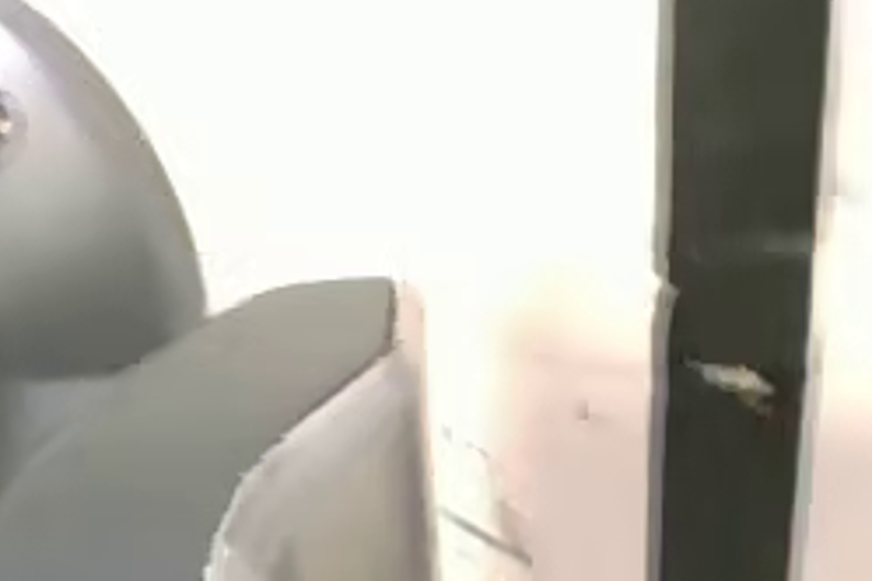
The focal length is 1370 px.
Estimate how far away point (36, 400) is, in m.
0.191
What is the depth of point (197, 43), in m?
0.182
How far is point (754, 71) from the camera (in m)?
0.164
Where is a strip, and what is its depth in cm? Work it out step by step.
Pixel: (740, 211)
Endpoints: (660, 234), (814, 240)
Size in pixels = √((814 - 660)² + (240 - 234)²) = 154 px
Actual size ≈ 1.9 cm
Depth = focal length × actual size / size in pixels = 1370 × 1.9 / 154 = 16.9 cm
